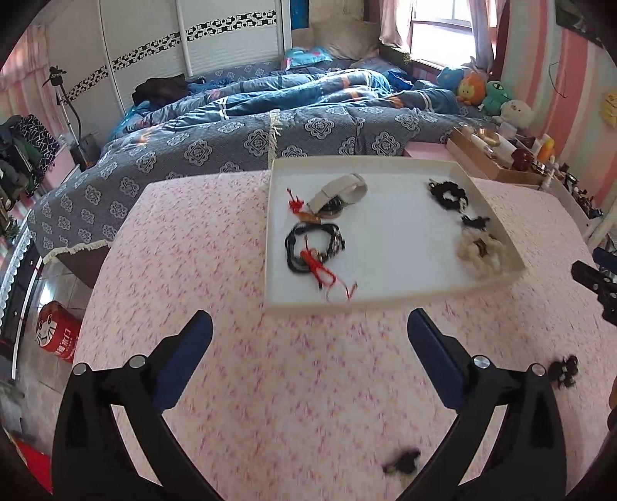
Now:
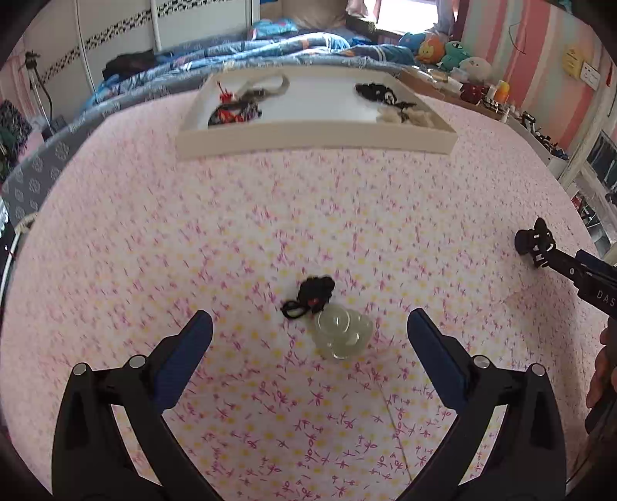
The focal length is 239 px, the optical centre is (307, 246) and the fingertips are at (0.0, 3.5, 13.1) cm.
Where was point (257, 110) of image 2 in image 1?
[340, 239]
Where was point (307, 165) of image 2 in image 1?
[401, 335]
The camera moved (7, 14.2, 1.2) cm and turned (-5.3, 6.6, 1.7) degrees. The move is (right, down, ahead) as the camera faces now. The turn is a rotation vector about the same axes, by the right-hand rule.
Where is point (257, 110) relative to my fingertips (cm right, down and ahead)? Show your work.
Same point in image 1: (340, 239)
Lens distortion: too large to triangulate
Estimated depth ≈ 26.5 cm
Right of the camera ≈ -6.5 cm
Down from the camera ≈ -17.4 cm
Offset = (right, down, depth) - fingertips = (-6.5, -17.4, 26.5) - (0.0, 3.5, 13.1) = (-6.5, -20.9, 13.4) cm
Between the fingers? no
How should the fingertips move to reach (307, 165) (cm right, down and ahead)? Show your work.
Same point in image 1: (401, 335)
Lens distortion: too large to triangulate
Estimated depth ≈ 21.9 cm
Right of the camera ≈ 0.0 cm
Down from the camera ≈ -7.6 cm
Offset = (right, down, depth) - fingertips = (0.0, -7.6, 21.9) - (0.0, 3.5, 13.1) = (0.0, -11.1, 8.8) cm
Between the fingers? no
